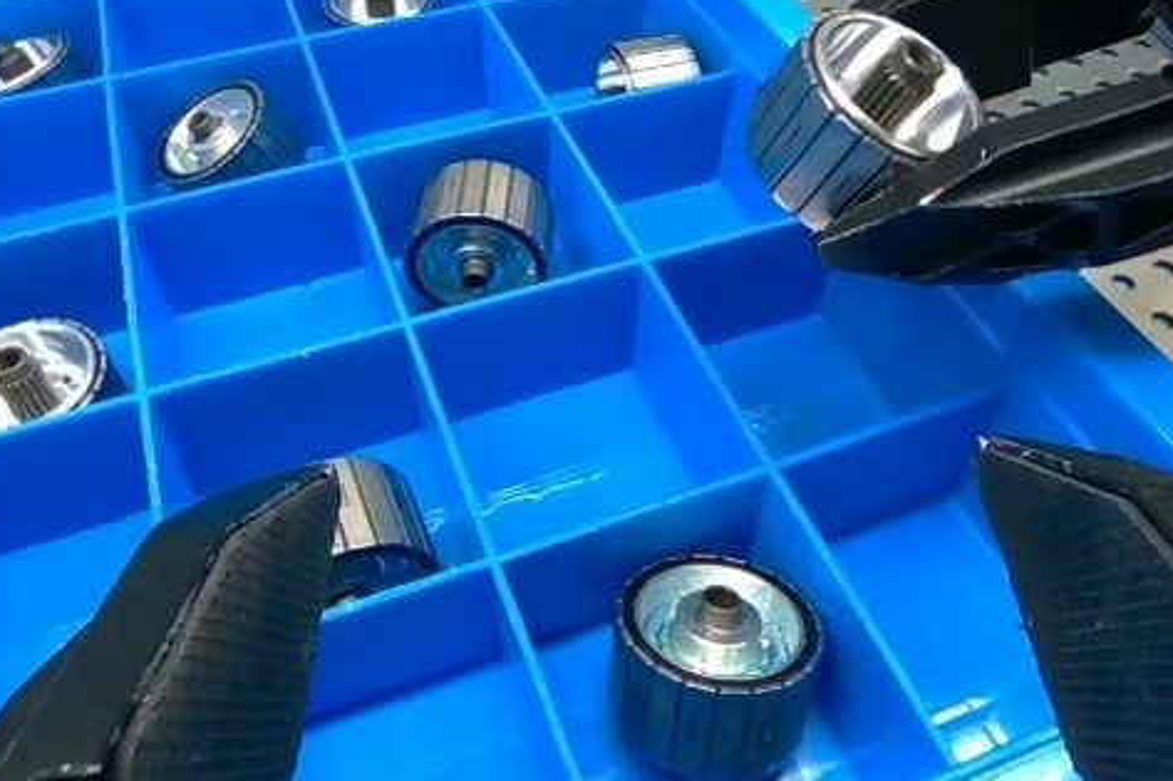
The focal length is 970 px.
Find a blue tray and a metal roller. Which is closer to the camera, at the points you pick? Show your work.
Blue tray: pixel (708, 392), depth ≈ 18.3 cm
Metal roller: pixel (864, 102), depth ≈ 14.2 cm
Depths: 14.2 < 18.3
Closer to the camera: metal roller
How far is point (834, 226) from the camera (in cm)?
14.1
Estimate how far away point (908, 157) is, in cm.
13.7
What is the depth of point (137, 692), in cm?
6.2
